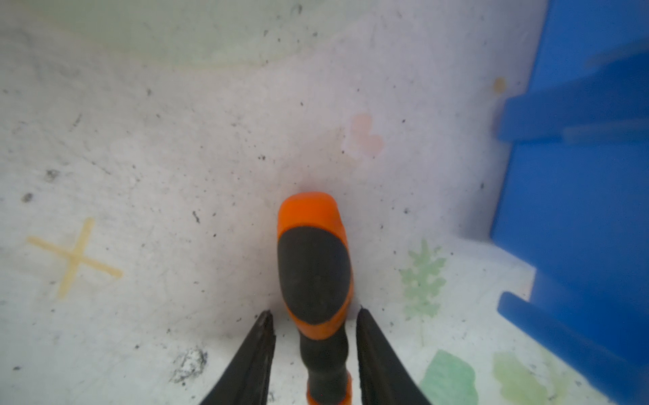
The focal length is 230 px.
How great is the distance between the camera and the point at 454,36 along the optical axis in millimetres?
86

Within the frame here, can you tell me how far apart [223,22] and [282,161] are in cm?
4.9

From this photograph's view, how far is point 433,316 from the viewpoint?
0.344 ft

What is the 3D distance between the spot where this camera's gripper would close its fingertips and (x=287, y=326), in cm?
1.4

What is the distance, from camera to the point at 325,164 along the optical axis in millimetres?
89

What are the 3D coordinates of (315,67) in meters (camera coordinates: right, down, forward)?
(-0.001, -0.044, 0.084)

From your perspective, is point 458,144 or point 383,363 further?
point 458,144

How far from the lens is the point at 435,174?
0.094m

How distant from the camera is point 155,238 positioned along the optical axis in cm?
8.7

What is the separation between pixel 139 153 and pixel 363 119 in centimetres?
8.3

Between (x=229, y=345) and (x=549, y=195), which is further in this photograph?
(x=229, y=345)

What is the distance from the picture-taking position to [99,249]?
85 millimetres

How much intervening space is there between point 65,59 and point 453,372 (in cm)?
19.7

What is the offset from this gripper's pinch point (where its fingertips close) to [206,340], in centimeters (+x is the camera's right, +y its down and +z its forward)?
(-4.6, 0.6, 0.2)

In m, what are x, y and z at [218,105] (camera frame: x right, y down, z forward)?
(-0.036, -0.031, 0.083)

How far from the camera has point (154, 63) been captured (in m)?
0.079

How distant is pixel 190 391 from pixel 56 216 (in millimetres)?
84

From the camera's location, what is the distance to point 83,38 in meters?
0.076

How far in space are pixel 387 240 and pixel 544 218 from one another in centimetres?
5.3

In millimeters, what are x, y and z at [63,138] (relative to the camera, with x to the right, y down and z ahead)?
(-88, -18, 79)

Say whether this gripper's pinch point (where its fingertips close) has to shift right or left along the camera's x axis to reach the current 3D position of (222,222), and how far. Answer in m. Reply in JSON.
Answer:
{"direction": "left", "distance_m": 0.036}

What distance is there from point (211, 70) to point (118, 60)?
31 millimetres

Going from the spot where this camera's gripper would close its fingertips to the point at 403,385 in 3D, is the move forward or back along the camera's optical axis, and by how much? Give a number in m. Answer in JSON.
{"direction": "back", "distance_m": 0.034}

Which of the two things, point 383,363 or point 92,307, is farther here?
point 92,307

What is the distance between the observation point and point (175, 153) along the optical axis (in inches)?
3.28
